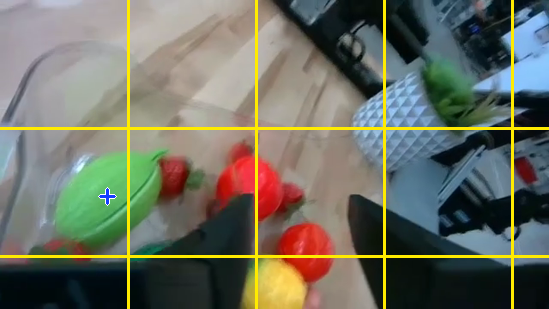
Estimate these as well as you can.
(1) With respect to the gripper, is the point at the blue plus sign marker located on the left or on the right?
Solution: left
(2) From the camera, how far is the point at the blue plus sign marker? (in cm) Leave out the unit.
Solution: 16.9
